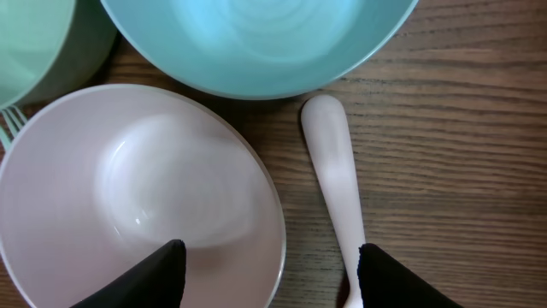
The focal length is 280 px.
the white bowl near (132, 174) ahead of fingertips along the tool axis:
6.2 cm.
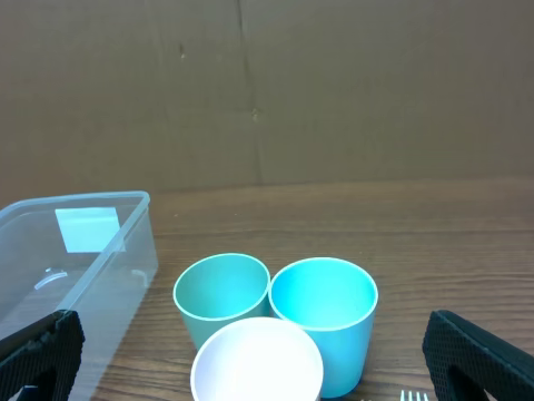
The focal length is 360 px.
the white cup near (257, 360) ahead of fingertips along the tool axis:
9.0 cm.
